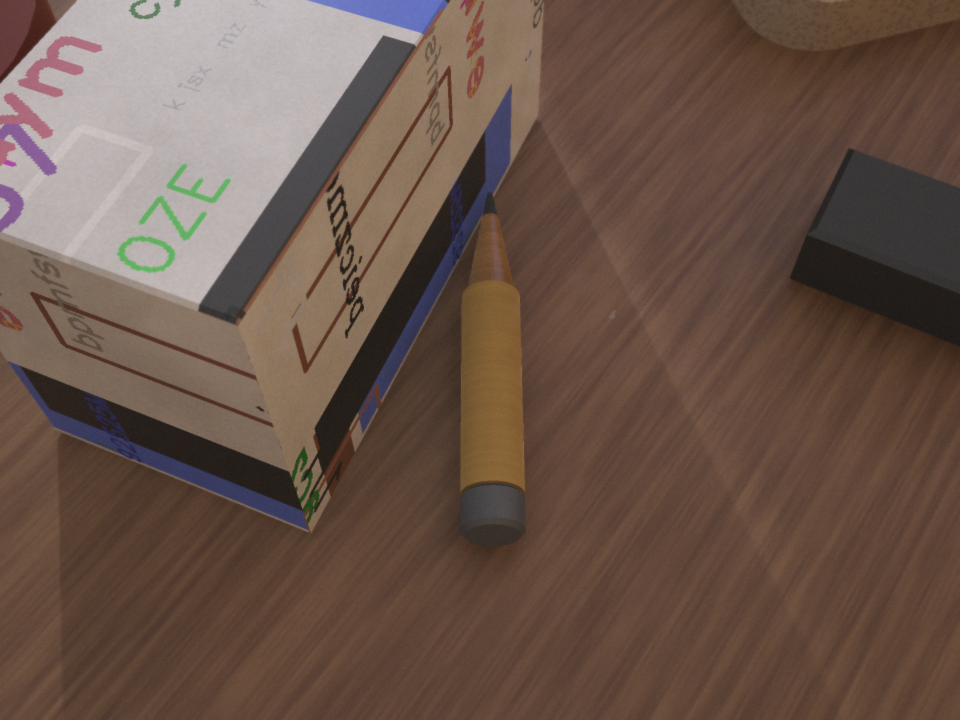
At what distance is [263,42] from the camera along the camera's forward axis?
187mm

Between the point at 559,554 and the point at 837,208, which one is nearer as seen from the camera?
the point at 559,554

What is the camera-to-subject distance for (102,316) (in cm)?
17.4

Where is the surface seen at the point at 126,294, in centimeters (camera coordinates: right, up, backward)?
(-5.3, 1.0, -16.3)

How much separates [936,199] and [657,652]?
0.392 feet

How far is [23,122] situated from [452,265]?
103 millimetres

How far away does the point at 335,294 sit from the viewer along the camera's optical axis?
0.189 m

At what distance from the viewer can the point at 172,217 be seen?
167 mm

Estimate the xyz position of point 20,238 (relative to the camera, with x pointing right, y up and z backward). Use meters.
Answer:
(-0.070, 0.018, -0.165)

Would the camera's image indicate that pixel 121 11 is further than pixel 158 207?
Yes

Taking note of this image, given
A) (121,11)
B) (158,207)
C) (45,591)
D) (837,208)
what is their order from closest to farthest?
(158,207)
(121,11)
(45,591)
(837,208)

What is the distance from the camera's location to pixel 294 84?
182 millimetres

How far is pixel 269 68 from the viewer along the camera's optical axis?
18.4cm

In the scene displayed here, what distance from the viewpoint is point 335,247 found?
0.596 feet

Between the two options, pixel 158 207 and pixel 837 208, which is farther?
pixel 837 208

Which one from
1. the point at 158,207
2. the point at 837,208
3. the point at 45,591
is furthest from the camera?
the point at 837,208

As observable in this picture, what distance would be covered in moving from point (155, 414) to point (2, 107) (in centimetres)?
5.9

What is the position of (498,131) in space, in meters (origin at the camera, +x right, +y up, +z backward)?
(0.004, 0.053, -0.252)

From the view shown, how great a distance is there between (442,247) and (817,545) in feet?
0.332

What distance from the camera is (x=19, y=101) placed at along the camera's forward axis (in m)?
0.180

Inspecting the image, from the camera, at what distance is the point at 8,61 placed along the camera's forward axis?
10.29 inches

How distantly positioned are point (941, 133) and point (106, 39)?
0.673 ft

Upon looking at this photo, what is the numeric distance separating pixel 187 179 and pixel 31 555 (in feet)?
0.311
